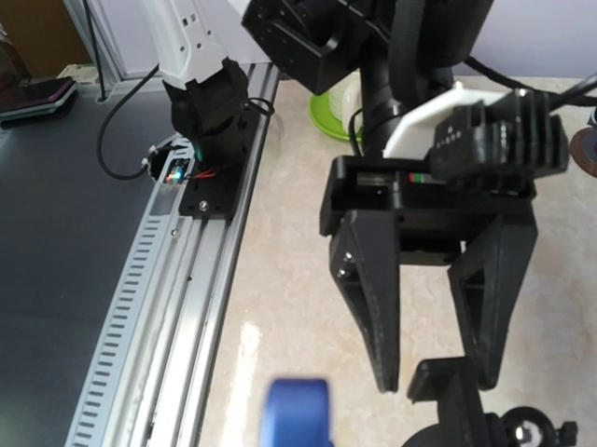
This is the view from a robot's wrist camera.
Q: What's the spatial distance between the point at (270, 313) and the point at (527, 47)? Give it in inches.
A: 21.5 inches.
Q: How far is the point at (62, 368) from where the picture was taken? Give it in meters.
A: 0.465 meters.
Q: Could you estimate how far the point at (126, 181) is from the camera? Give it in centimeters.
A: 62.4 centimeters.
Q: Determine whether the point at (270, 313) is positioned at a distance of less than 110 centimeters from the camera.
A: Yes.
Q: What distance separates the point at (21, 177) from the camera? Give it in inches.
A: 26.3 inches.
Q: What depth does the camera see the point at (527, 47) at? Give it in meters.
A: 0.648 meters.
